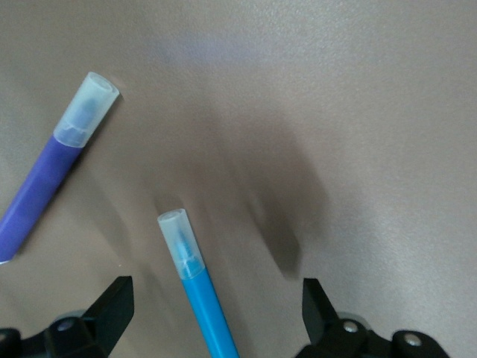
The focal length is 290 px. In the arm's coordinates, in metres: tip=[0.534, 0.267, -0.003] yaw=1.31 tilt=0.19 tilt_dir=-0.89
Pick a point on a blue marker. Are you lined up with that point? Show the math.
Blue marker: pixel (201, 299)
Spot straight below the gripper: (222, 281)
Gap right in the image ≈ -0.010 m
Gap up in the image ≈ -0.006 m
Image right, in the arm's axes = (cos(yaw), sin(yaw)) = (cos(1.31), sin(1.31)) = (0.258, 0.966)
Image up, in the arm's axes = (-sin(yaw), cos(yaw)) = (-0.966, 0.258)
Move = gap right * image right + gap up * image up = -0.010 * (0.258, 0.966) + (-0.006) * (-0.966, 0.258) = (0.003, -0.011) m
New position = tip + move = (0.534, 0.267) + (0.003, -0.011) = (0.537, 0.256) m
Length of the move = sqrt(0.003^2 + (-0.011)^2) = 0.011 m
Lined up (within 0.02 m)? 0.011 < 0.02, so yes
